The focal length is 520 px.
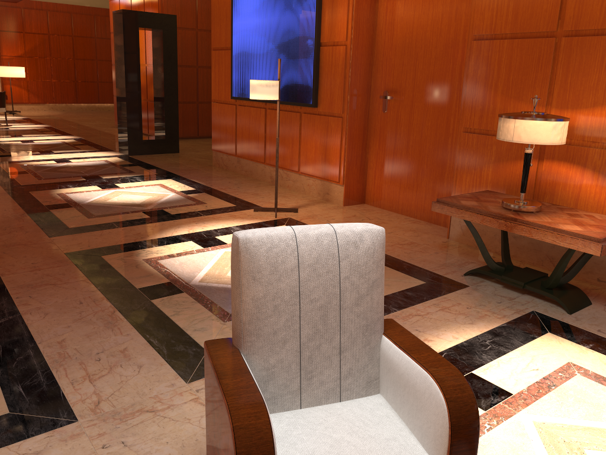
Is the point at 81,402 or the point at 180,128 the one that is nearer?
the point at 81,402

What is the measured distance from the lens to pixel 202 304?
3.44 m

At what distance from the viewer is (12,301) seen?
3.39 m

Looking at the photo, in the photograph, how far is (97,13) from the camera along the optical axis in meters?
19.4

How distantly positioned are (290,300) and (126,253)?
2992 millimetres

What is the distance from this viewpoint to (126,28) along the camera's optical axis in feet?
29.5

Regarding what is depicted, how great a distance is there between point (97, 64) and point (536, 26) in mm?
18722

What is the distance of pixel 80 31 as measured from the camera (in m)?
19.1

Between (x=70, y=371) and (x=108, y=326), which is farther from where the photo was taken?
(x=108, y=326)

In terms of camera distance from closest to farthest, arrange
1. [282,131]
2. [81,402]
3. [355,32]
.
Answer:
[81,402]
[355,32]
[282,131]

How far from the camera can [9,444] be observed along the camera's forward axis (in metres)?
2.10

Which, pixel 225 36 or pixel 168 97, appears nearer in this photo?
pixel 225 36

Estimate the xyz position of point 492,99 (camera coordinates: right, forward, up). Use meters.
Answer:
(1.63, 4.51, 0.92)

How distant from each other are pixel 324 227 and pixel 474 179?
329cm

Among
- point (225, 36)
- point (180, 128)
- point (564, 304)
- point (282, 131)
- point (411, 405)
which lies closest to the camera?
point (411, 405)

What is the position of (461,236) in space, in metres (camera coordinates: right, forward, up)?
(1.50, 4.98, -0.29)

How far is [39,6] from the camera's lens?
716 inches

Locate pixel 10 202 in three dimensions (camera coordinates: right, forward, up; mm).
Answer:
(-3274, 5879, 47)

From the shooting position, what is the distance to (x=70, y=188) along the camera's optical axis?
671cm

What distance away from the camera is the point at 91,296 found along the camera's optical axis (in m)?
3.50

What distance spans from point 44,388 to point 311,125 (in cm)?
464

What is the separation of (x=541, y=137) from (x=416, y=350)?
2263 mm

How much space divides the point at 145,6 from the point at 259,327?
11.7 meters
